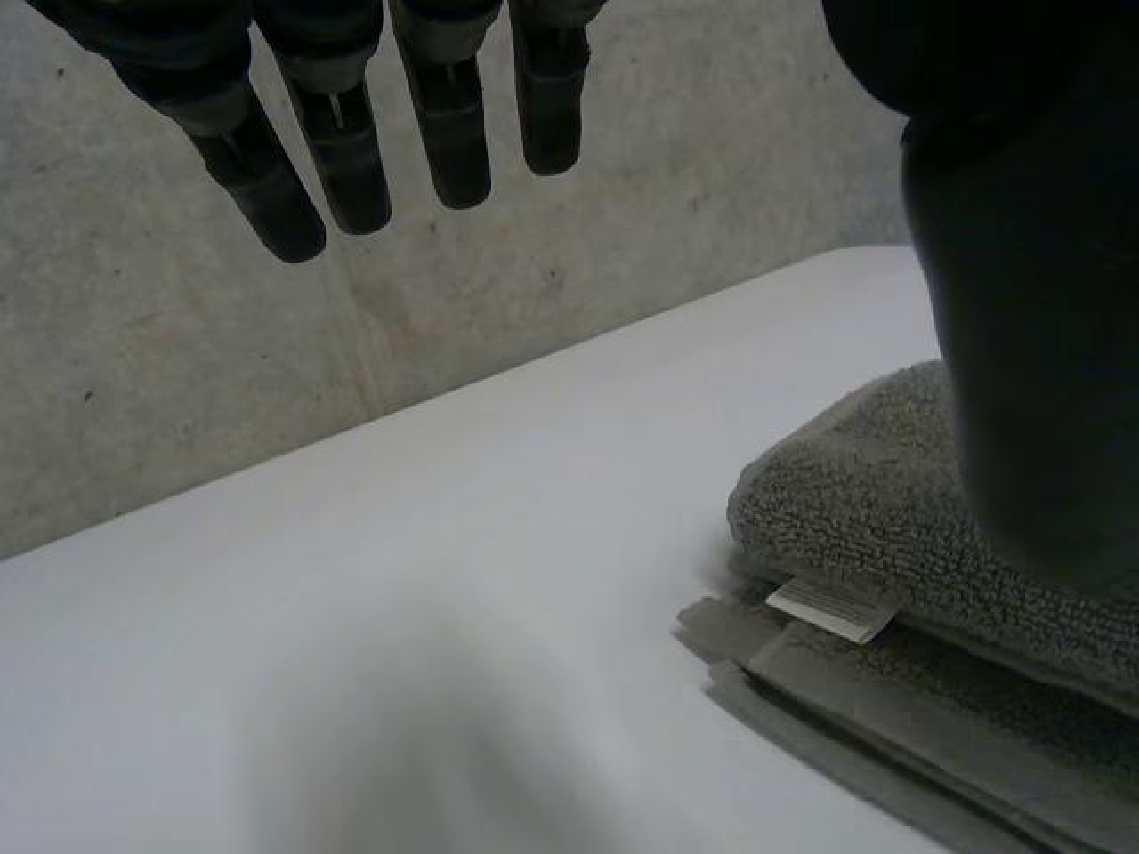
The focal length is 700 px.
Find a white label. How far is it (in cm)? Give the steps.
Pixel: (833, 609)
Endpoints: (824, 628), (837, 587)
Span in pixels = √((837 − 824)² + (628 − 587)²) = 43 px
Physical span ≈ 1.6 cm
Depth = focal length × physical span ÷ span in pixels = 700 × 1.6 ÷ 43 = 26.0 cm
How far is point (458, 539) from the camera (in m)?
0.409
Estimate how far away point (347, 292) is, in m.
0.618
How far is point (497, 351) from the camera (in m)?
0.706
